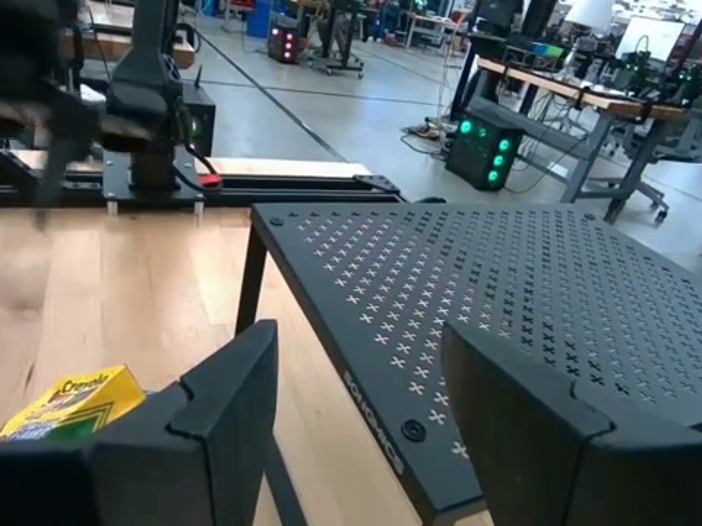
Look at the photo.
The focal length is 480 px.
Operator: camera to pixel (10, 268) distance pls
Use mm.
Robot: 444 millimetres
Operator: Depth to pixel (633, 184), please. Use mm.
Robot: 3389 millimetres
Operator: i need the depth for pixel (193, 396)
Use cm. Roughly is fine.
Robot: 7 centimetres
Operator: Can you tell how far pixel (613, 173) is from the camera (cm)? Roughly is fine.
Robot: 362 centimetres
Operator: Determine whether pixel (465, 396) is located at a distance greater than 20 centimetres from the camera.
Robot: no
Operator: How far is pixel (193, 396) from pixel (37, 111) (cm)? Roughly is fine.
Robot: 30 centimetres
